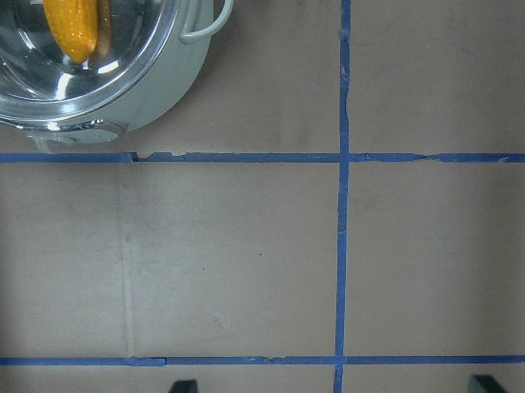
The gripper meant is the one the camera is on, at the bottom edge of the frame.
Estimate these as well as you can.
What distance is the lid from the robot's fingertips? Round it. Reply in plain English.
Around 15 in to the lid.
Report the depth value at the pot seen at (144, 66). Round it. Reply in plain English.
The pot sits about 13 in away.
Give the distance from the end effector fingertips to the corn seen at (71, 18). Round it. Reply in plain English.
Close to 16 in.
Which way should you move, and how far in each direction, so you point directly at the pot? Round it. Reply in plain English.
5 in left and 7 in up should do it.
